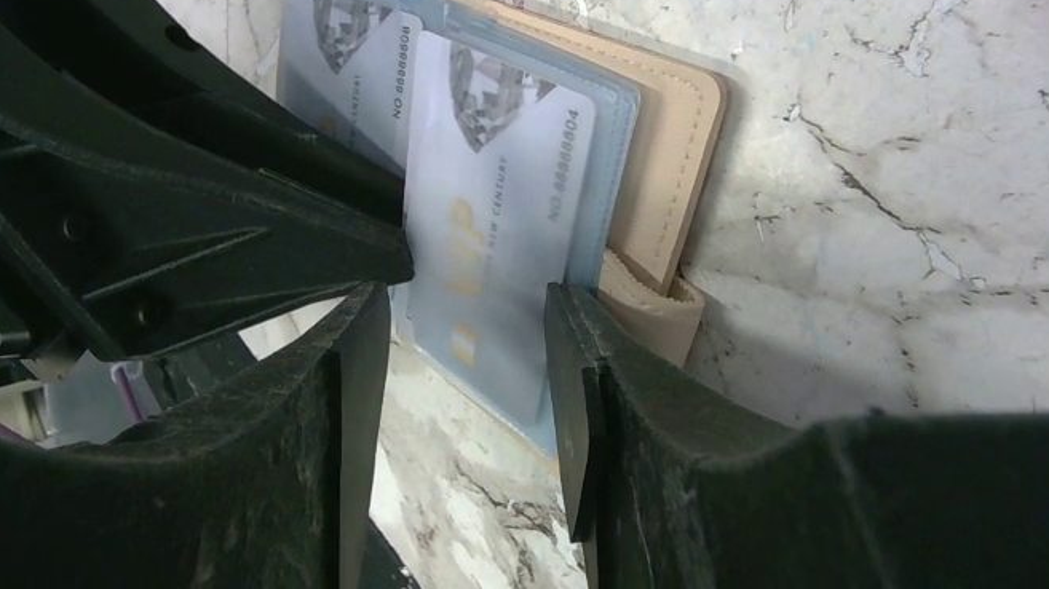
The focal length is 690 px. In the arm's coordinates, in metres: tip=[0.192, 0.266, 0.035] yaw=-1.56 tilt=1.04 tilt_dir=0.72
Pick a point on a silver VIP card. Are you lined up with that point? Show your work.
Silver VIP card: at (498, 146)
Where the gripper would land, going straight down: (518, 283)
Offset right in the image: about -0.002 m
Offset up in the image: about 0.031 m
Image right, in the arm's axes = (cos(yaw), sin(yaw)) = (cos(-1.56), sin(-1.56)) = (0.011, -1.000)
Image up, in the arm's axes = (-sin(yaw), cos(yaw)) = (1.000, 0.011)
Move = offset right * image right + offset up * image up = -0.002 * (0.011, -1.000) + 0.031 * (1.000, 0.011) = (0.031, 0.002) m
Target = tip + move = (0.192, 0.266) + (0.031, 0.002) = (0.223, 0.268) m
Distance to move = sqrt(0.031^2 + 0.002^2) = 0.031 m
Lined up (within 0.02 m)? 0.031 >= 0.02, so no
